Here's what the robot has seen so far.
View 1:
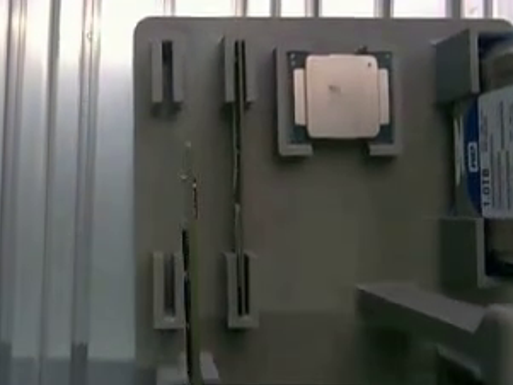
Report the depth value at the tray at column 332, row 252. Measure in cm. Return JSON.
{"estimate_cm": 36.0}

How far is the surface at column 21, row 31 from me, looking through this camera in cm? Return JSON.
{"estimate_cm": 34.3}

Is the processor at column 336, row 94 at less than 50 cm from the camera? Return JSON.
{"estimate": true}

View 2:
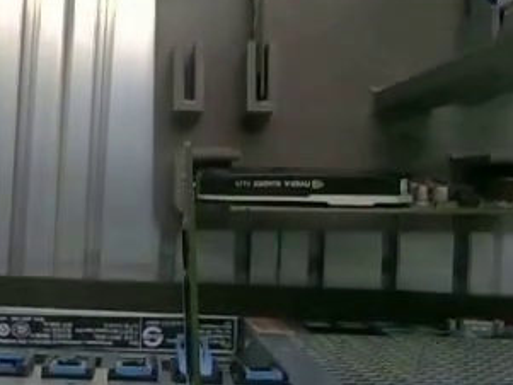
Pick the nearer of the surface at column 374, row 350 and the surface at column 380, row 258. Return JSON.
{"estimate": "surface at column 374, row 350"}

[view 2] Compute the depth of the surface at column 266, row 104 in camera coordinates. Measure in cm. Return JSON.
{"estimate_cm": 33.5}

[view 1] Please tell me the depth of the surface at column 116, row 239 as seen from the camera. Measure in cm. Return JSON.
{"estimate_cm": 34.5}

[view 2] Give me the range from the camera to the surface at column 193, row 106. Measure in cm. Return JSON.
{"estimate_cm": 32.8}

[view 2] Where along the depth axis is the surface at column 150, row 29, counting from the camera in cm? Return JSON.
{"estimate_cm": 35.0}

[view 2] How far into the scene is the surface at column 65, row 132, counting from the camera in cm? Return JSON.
{"estimate_cm": 34.3}

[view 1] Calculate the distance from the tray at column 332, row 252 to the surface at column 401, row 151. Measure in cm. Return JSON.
{"estimate_cm": 6.3}

